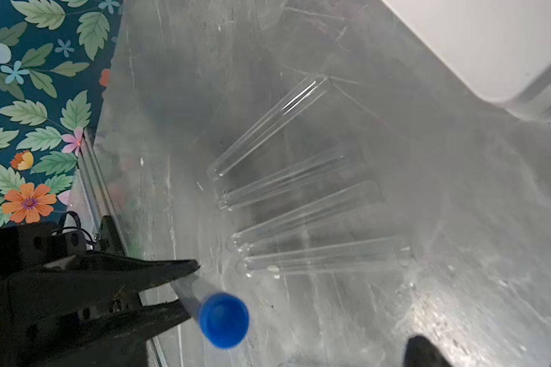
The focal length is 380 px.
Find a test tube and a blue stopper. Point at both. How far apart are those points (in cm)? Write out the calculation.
Test tube: pixel (316, 86), depth ≈ 25.9 cm
Blue stopper: pixel (225, 313), depth ≈ 13.2 cm
Difference across the image ≈ 10.3 cm
Depth difference = 25.9 - 13.2 = 12.7 cm
Total distance = sqrt(difference across the image^2 + depth difference^2) = sqrt(10.3^2 + 12.7^2) = 16.4 cm
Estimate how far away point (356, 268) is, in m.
0.223
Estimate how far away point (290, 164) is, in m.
0.273
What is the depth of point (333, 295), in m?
0.235
